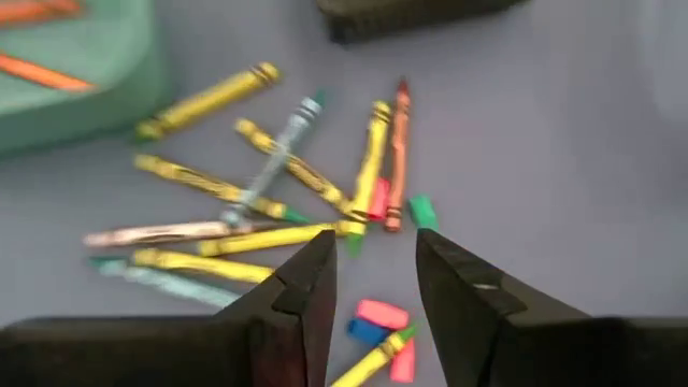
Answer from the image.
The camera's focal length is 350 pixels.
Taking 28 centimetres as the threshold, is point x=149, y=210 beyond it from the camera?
No
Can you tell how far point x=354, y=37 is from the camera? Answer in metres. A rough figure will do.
It's 0.20 metres away.
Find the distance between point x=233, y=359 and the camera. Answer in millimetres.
Around 36 millimetres.
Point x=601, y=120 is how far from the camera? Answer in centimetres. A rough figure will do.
Around 22 centimetres.
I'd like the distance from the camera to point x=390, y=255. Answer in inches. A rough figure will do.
Close to 8 inches.
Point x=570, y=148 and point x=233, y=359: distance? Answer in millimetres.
About 243 millimetres apart.
